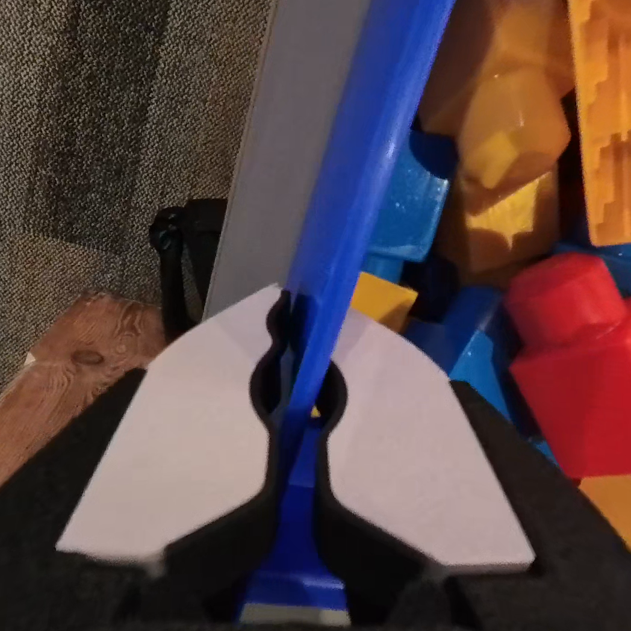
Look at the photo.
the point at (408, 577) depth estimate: 6.5 centimetres
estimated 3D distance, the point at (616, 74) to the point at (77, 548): 13.3 centimetres
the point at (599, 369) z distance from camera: 12.9 centimetres
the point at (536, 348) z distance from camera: 13.7 centimetres
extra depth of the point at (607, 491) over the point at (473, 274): 3.5 centimetres
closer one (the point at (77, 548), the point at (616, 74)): The point at (77, 548)
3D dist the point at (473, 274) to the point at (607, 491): 10.8 centimetres
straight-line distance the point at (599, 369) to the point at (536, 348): 1.6 centimetres
